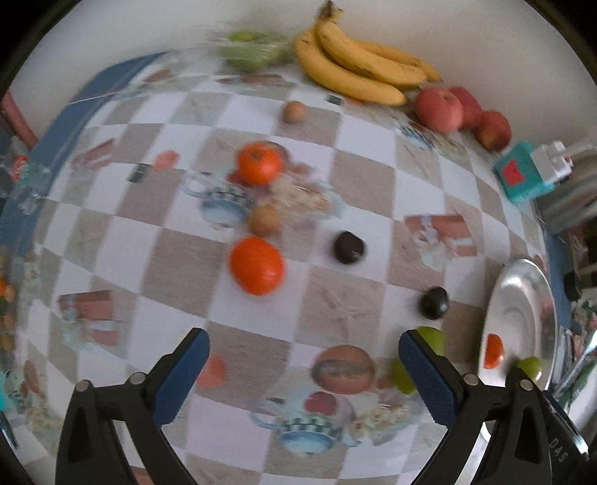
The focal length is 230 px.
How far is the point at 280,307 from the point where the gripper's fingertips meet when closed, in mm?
42

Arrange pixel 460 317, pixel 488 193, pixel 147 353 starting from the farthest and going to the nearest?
pixel 488 193 > pixel 460 317 > pixel 147 353

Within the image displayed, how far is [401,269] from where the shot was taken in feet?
0.622

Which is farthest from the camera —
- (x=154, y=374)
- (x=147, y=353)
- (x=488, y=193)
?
(x=488, y=193)

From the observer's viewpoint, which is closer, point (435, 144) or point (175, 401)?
point (175, 401)

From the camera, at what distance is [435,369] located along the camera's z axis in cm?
7.1

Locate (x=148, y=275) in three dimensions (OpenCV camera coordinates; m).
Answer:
(-0.129, 0.011, 0.161)

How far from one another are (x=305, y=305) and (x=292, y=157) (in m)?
0.137

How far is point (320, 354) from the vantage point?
0.164 meters

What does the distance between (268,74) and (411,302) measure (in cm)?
34.4

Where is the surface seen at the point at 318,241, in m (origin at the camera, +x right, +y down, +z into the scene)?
(0.013, -0.017, 0.187)

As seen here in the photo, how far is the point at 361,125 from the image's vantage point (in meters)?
0.226

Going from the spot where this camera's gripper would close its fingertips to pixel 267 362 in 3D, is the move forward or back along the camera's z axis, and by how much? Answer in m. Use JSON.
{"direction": "forward", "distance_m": 0.027}

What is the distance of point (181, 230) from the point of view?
17.5 centimetres

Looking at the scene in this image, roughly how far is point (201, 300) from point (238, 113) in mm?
203

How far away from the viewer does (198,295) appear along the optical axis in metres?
0.163

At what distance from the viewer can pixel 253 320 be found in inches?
6.47

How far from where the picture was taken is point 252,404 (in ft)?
0.481

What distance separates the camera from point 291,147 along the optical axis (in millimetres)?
207

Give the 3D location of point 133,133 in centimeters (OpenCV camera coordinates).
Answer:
(-21.0, -16.0, 19.2)

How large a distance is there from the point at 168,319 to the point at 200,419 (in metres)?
0.085

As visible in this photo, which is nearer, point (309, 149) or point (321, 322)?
point (321, 322)

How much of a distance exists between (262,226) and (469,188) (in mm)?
264

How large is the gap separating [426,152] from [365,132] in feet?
0.276

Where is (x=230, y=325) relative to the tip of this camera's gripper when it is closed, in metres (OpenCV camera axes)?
(-0.053, 0.012, 0.031)

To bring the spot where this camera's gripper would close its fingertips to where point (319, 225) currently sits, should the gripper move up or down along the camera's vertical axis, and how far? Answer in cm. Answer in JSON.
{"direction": "up", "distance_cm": 6.5}

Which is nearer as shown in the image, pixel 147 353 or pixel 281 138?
pixel 147 353
